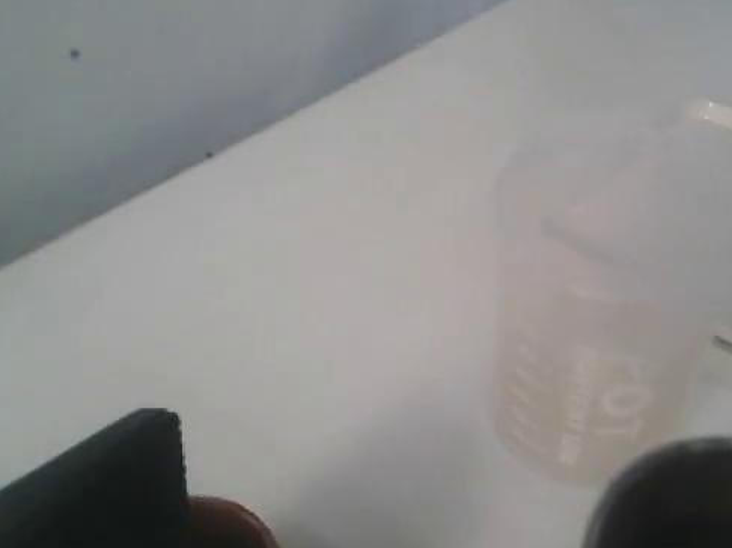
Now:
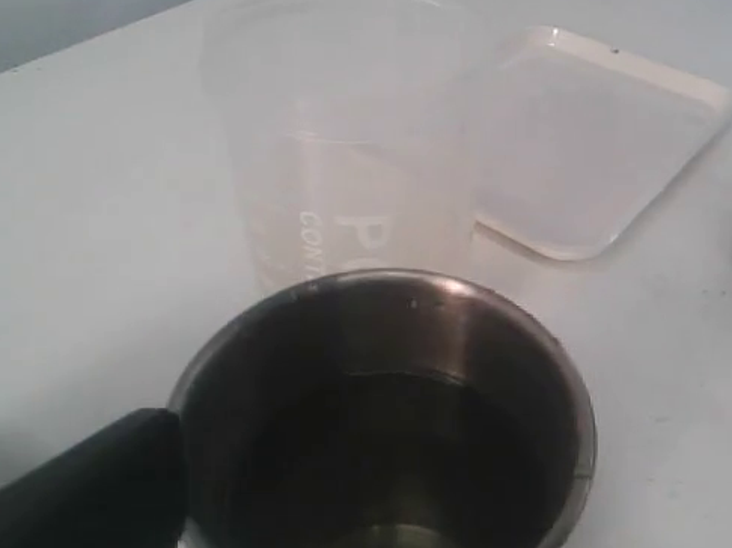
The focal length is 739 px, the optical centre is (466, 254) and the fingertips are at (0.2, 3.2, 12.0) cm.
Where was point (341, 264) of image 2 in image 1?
[605, 393]
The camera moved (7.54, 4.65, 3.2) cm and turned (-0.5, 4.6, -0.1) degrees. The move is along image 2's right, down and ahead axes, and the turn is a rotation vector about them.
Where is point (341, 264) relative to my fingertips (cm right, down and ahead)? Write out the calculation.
Same point in image 1: (605, 393)
Lens distortion: small
Corrected for the turn = (605, 393) rotated by (0.5, -4.6, 0.1) degrees = (544, 385)
Parallax in x = 544 − 341 = 203 px
Pixels from centre = 544 − 466 = 78 px
Depth = (focal length × move right − pixels from centre × move ahead) ÷ parallax = (739 × 7.54 − 78 × 3.2) ÷ 203 = (5572.06 − 249.6) ÷ 203 = 5322.46 ÷ 203 = 26.2 cm
Right of the camera = (x − centre x) × depth ÷ focal length = (341 − 466) × 26.2 ÷ 739 = -4.4 cm
Down from the camera = (y − centre y) × depth ÷ focal length = (264 − 254) × 26.2 ÷ 739 = 0.4 cm
Offset = (right, down, depth) − fingertips = (-4.4, 0.4, 26.2) − (0.2, 3.2, 12.0) = (-4.6, -2.8, 14.2) cm
Would closing now pinch that exact spot? no
